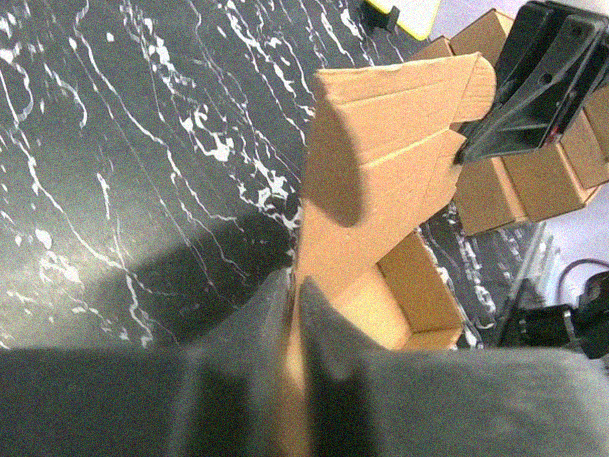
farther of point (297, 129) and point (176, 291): point (297, 129)
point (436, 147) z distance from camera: 0.263 metres
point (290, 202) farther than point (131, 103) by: 0.068 metres
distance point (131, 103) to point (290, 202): 0.136 metres
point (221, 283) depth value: 0.256 metres
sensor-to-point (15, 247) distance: 0.187 metres
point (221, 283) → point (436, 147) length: 0.167 metres
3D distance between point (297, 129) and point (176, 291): 0.191 metres
